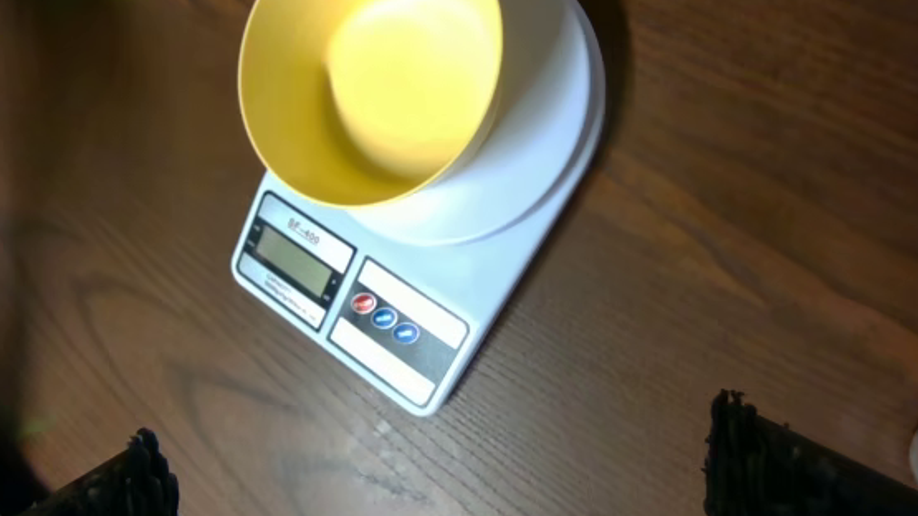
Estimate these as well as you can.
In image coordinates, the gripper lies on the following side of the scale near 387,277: right.
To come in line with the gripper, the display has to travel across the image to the right.
